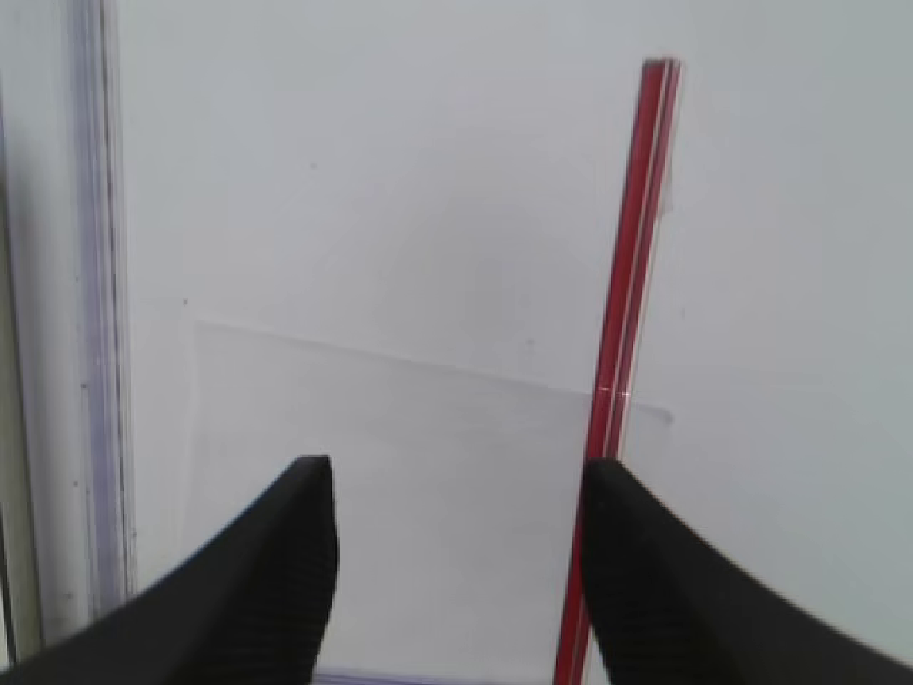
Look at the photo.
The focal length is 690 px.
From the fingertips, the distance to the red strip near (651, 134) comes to 13.3 centimetres.
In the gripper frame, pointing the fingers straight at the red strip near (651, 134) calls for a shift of 5.6 centimetres right and 5.0 centimetres up.
